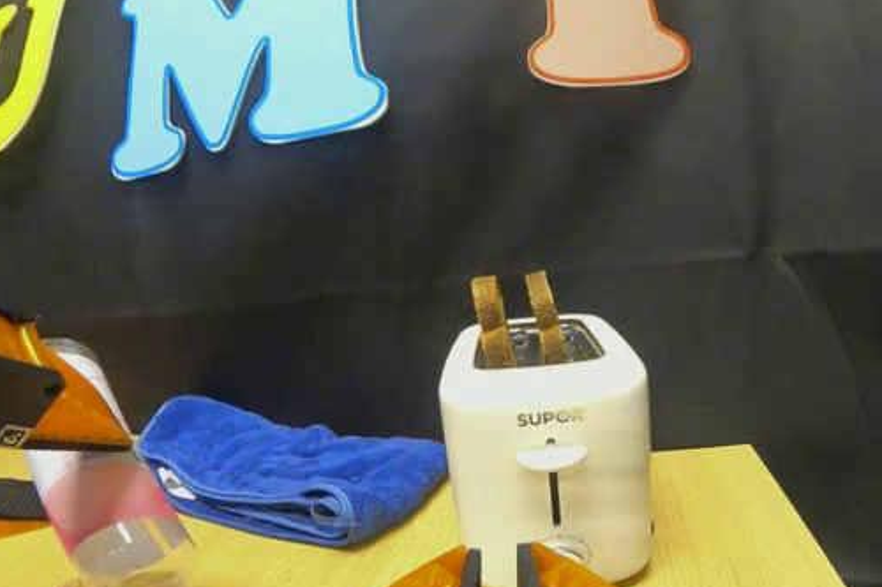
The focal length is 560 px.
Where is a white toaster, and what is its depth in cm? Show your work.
Position in the image: (547, 436)
Edges: (448, 461), (648, 441)
Apparent size = √((648 - 448)² + (461 - 441)²) = 201 px
True size ≈ 11.4 cm
Distance from the camera = focal length · true size / apparent size = 560 · 11.4 / 201 = 31.8 cm
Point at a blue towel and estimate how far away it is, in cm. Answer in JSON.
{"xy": [313, 485], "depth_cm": 42.2}
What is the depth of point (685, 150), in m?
0.487
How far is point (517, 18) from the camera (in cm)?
47.1
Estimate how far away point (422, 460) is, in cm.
49.0
